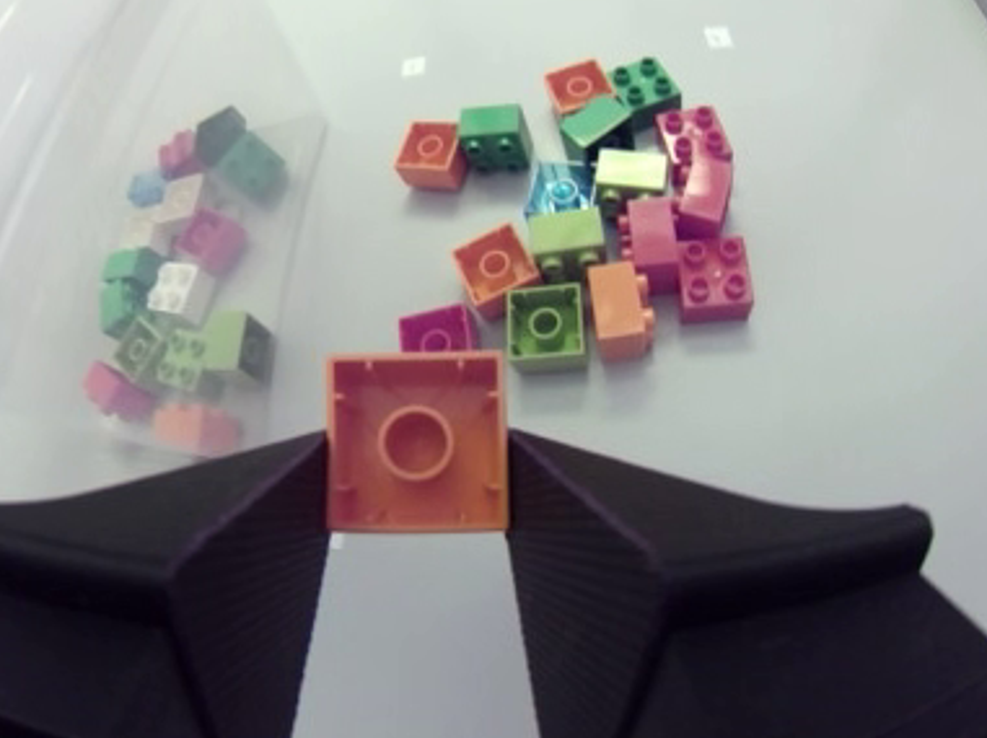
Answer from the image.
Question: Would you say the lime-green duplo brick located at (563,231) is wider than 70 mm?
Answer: no

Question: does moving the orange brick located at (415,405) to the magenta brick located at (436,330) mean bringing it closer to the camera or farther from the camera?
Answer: farther

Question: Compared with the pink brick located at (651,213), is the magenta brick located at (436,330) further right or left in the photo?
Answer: left

